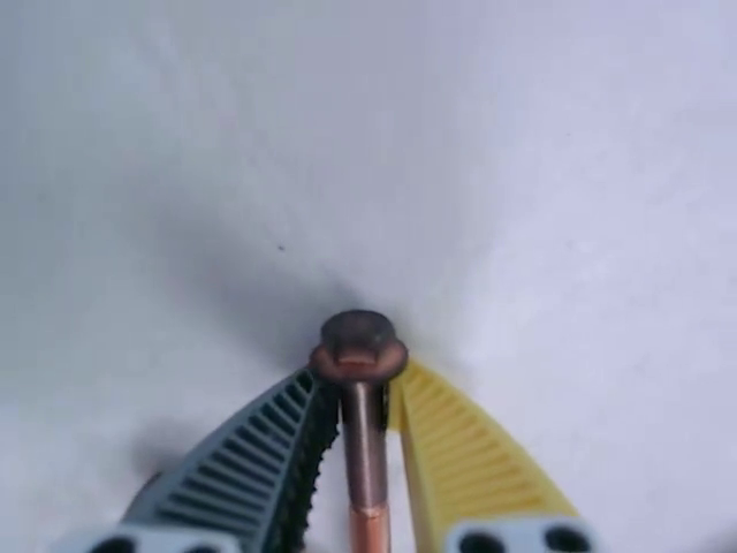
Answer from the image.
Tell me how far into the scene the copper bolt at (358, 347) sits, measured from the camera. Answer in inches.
4.2 in.
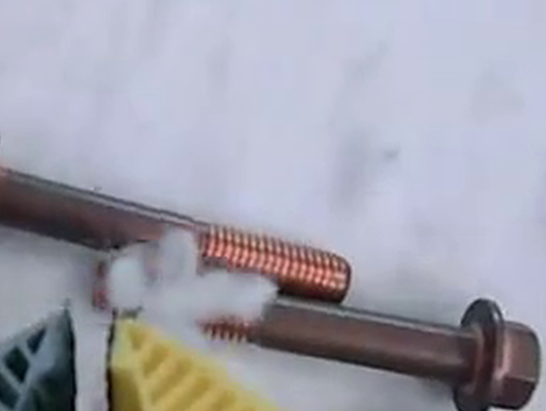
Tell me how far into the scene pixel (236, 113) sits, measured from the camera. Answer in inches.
6.8 in.
